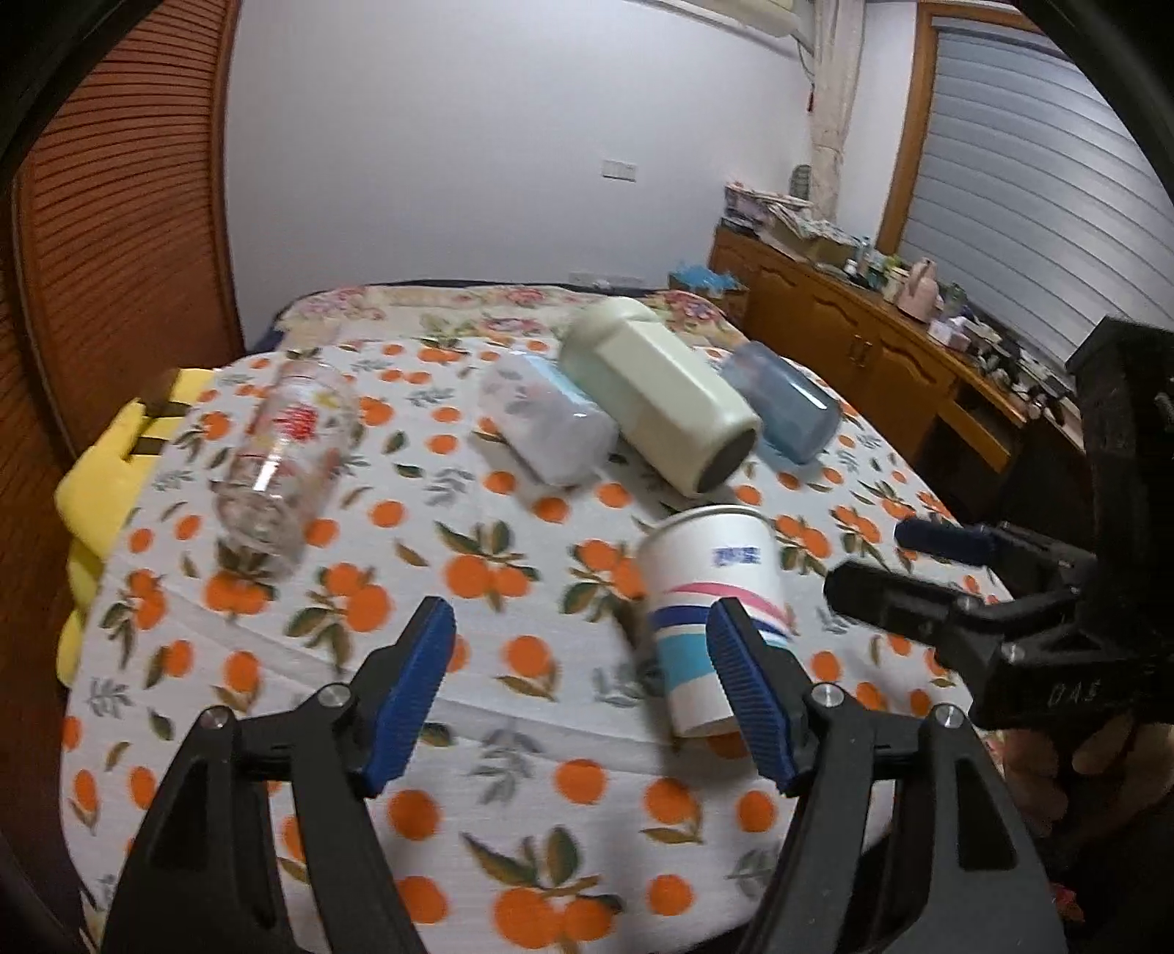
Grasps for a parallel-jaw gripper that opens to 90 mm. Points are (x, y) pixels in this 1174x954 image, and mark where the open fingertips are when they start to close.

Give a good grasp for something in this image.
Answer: [[517, 464], [619, 429]]

